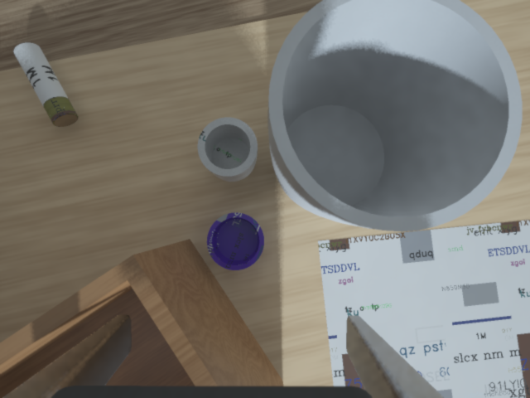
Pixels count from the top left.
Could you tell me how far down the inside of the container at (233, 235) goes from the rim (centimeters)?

1.4

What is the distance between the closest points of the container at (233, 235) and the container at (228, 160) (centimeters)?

1.9

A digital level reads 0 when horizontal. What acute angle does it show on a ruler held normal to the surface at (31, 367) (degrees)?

90

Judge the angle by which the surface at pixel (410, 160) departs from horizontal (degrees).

85

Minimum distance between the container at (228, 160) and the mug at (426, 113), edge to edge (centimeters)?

0.7

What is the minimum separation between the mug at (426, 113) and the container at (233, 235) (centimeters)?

2.3

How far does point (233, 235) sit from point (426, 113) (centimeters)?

12.1

